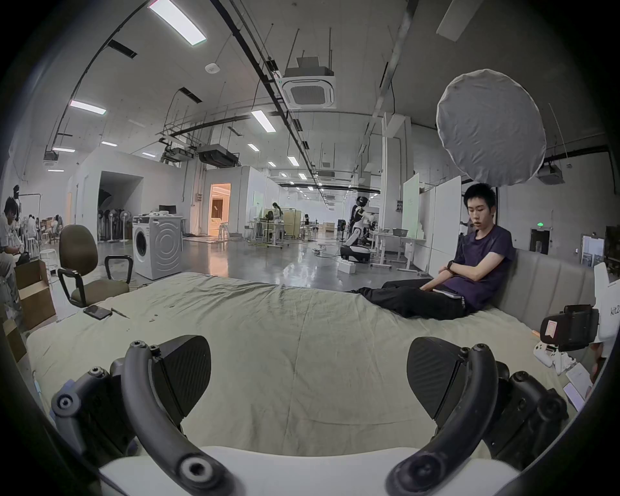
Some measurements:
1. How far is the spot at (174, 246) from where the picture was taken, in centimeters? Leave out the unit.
217.0
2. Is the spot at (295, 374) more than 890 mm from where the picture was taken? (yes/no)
No
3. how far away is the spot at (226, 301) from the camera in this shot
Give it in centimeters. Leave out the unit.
74.5
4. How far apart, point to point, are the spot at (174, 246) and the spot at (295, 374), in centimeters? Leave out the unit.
263.0
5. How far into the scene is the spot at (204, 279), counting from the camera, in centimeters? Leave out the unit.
99.3
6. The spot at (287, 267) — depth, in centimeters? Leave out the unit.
353.2
